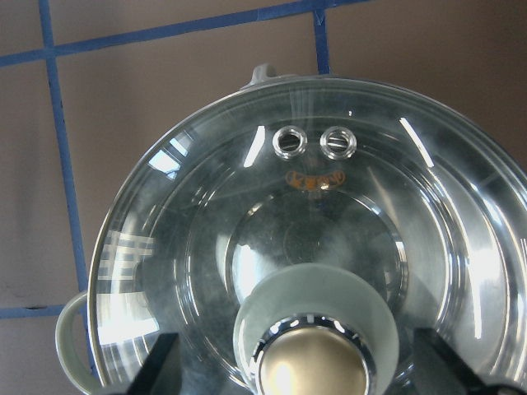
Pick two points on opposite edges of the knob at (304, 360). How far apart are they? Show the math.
True size ≈ 3.8 cm
Opposite edges: (258, 360), (366, 360)
Apparent size = 366 - 258 = 108 px
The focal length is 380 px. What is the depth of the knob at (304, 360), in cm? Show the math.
Distance = focal length * true size / apparent size = 380 * 3.8 / 108 = 13.4 cm
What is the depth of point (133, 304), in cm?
21.3
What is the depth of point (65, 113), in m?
0.345
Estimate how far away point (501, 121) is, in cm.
29.8
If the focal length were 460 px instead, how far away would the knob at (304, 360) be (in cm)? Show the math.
Distance = focal length * true size / apparent size = 460 * 3.8 / 108 = 16.2 cm
